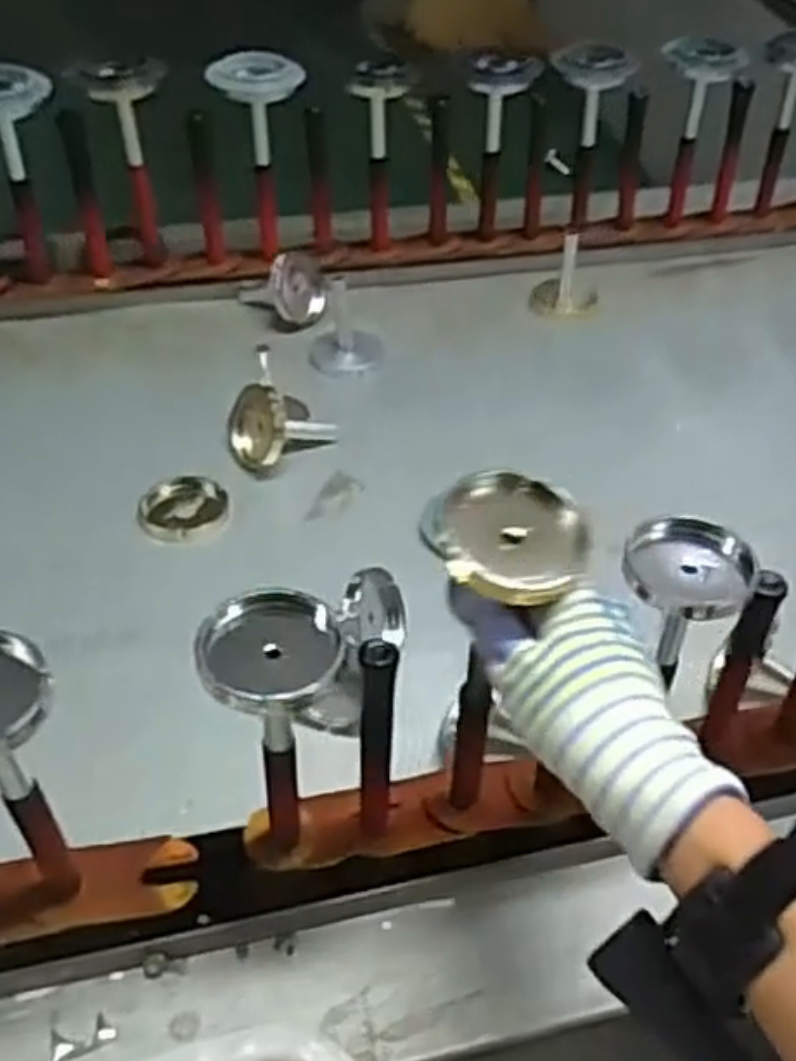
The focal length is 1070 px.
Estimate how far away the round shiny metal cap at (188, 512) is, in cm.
79.2
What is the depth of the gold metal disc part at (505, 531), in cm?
44.8
